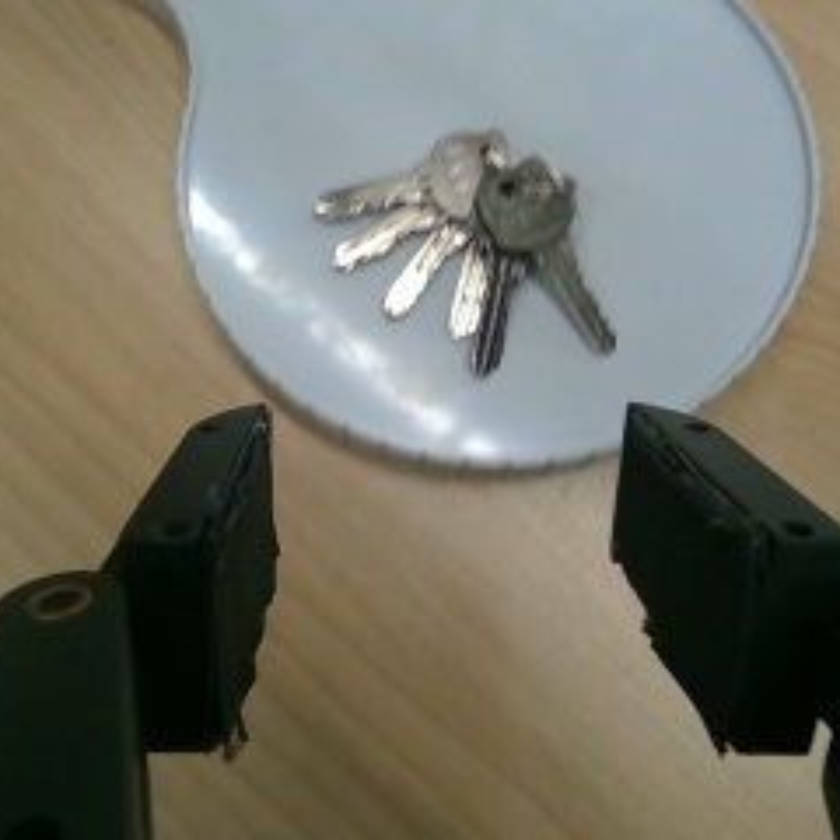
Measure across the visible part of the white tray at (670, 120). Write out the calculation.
Physical span ≈ 16.4 cm
Opposite edges: (183, 234), (813, 234)
Span in pixels = 813 - 183 = 630 px
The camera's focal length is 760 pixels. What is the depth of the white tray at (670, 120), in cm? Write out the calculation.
Depth = focal length × physical span / span in pixels = 760 × 16.4 / 630 = 19.8 cm
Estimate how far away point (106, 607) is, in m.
0.067
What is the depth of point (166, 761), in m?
0.181
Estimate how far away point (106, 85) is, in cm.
22.8
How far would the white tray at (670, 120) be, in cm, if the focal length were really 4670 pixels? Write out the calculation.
Depth = focal length × physical span / span in pixels = 4670 × 16.4 / 630 = 121.6 cm
